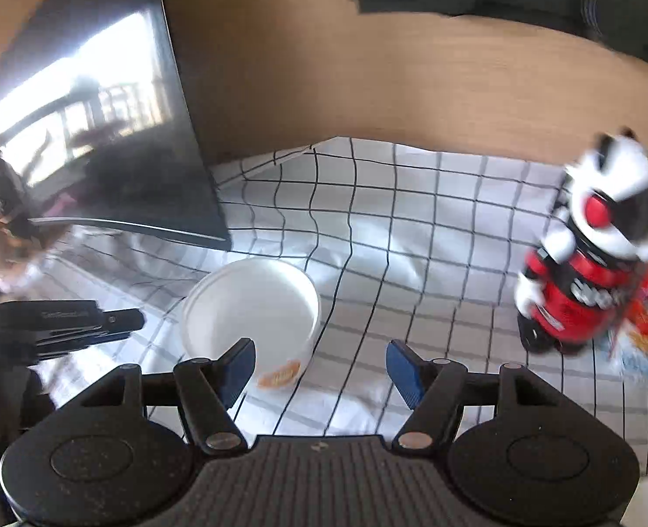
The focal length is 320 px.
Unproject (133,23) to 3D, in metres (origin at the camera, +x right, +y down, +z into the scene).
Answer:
(-0.174, -0.222, 0.198)

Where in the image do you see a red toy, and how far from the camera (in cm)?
[588,257], 18.1 cm

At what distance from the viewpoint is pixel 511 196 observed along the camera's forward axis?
297mm

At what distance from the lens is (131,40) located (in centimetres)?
21.2

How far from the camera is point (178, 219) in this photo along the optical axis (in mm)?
344

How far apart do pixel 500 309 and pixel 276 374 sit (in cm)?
25.1

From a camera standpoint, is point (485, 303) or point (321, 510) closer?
point (321, 510)

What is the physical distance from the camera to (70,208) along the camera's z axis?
464mm

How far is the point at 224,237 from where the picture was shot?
1.079 ft

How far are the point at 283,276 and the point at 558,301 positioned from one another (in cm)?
25.3

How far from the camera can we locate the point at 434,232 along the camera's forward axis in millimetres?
326

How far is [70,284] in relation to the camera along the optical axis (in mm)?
425

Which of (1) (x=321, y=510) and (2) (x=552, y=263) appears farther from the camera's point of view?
(2) (x=552, y=263)

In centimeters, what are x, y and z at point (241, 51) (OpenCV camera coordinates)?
(-9.1, -23.6, 29.7)

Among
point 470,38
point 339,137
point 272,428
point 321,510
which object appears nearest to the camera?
point 321,510

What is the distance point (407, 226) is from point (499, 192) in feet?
0.354

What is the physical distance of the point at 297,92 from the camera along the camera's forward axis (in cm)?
31.2

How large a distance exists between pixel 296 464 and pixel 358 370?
0.276 meters
